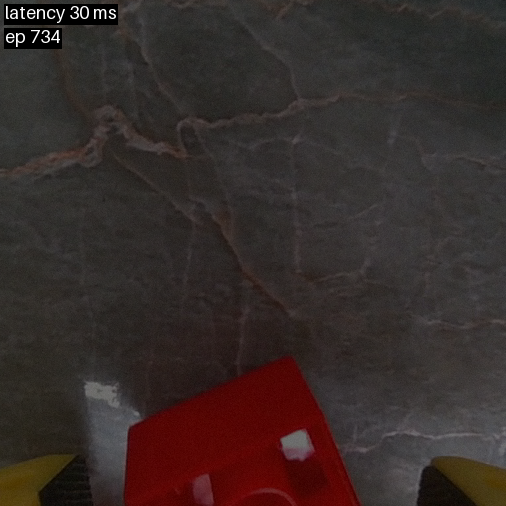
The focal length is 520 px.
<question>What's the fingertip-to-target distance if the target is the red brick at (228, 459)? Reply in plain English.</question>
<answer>The red brick at (228, 459) lies roughly 2.0 centimeters from the fingertips.</answer>
